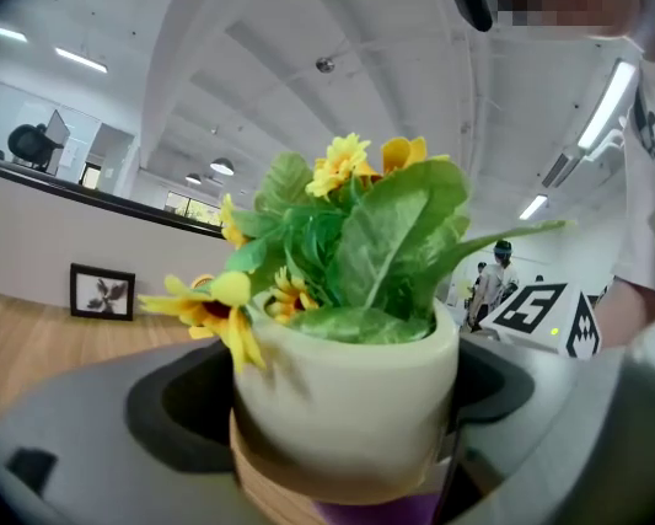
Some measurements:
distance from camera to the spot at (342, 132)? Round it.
11 ft
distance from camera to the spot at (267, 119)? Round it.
11 ft
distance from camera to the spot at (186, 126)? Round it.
11 ft
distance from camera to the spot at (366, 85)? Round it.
7 ft
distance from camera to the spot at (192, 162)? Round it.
15 ft
